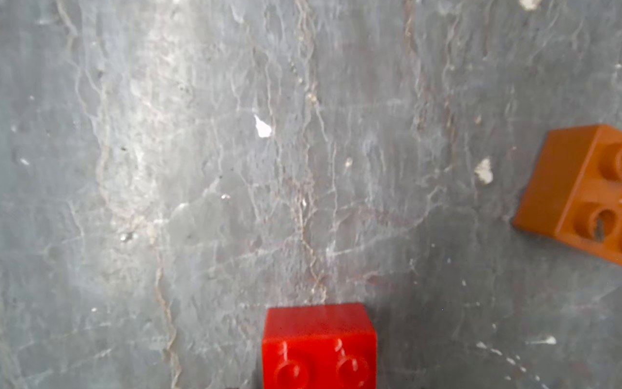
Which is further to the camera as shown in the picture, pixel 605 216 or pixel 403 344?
pixel 403 344

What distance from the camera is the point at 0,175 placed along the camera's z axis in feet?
0.322

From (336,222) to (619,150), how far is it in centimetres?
8.0

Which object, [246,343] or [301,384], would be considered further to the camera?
[246,343]

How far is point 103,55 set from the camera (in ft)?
0.317

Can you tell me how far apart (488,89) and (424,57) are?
0.075 ft

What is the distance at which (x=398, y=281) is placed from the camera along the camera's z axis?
0.106 meters

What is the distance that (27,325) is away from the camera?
0.102 meters

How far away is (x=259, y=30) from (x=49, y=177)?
71 mm

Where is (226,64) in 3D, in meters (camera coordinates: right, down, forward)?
(-0.024, -0.034, 0.098)

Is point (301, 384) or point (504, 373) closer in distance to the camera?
point (301, 384)

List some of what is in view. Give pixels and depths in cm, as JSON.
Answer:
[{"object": "small red studded plastic brick", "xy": [318, 376], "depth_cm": 8.4}, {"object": "square orange studded brick", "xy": [600, 197], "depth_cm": 8.6}]

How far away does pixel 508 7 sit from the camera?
9.9cm

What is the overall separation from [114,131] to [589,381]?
182mm

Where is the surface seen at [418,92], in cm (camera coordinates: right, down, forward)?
(3.3, -2.9, 10.0)

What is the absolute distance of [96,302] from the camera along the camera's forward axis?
0.102 metres

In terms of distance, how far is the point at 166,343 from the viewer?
10.4 cm

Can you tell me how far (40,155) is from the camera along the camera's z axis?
0.098 m
